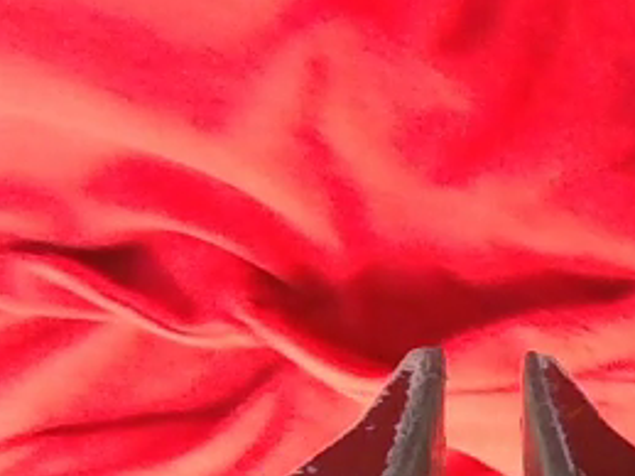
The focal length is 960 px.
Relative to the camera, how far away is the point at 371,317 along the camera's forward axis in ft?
0.736

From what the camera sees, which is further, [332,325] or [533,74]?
[332,325]

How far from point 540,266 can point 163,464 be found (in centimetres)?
12.7

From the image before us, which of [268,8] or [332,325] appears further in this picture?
[332,325]

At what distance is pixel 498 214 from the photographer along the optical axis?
7.64 inches

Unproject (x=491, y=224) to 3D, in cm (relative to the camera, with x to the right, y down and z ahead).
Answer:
(3.6, -0.3, 19.6)

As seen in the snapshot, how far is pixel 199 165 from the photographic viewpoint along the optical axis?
228mm

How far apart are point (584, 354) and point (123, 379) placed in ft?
0.460

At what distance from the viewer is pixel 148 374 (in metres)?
0.276

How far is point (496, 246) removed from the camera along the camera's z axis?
7.82 inches

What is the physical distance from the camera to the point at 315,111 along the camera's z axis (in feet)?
0.677

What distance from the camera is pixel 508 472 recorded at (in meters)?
0.220

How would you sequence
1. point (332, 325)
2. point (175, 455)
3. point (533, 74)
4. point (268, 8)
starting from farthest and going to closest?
1. point (175, 455)
2. point (332, 325)
3. point (268, 8)
4. point (533, 74)

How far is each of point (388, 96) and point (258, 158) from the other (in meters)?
0.037

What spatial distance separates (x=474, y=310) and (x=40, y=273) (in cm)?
11.9

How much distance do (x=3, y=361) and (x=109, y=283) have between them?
6.1cm

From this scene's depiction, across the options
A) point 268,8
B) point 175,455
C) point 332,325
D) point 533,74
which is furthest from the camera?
point 175,455

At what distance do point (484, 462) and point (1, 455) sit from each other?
0.156m

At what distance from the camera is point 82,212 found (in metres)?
0.258

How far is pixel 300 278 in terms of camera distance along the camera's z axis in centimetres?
22.9

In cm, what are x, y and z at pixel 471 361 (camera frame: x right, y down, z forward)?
(3.3, 2.6, 20.1)

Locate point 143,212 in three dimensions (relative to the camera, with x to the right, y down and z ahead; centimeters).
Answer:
(-4.1, -0.6, 24.3)

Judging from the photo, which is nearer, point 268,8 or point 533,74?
point 533,74
